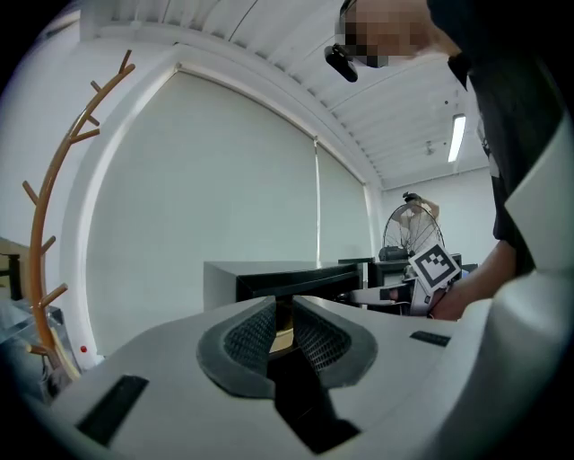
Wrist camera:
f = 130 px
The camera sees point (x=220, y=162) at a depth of 79cm.
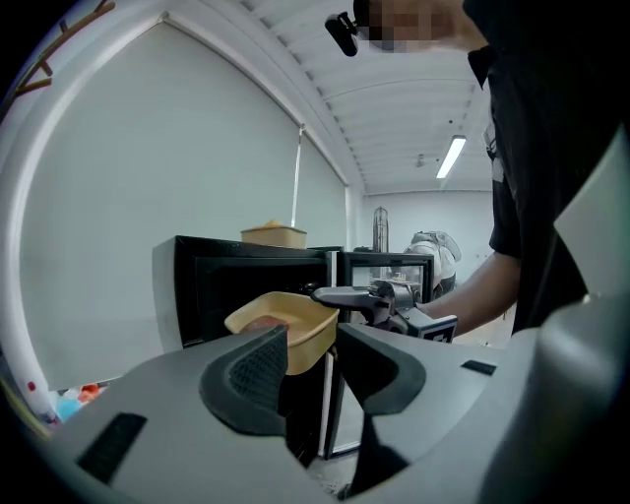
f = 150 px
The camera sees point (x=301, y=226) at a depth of 152cm.
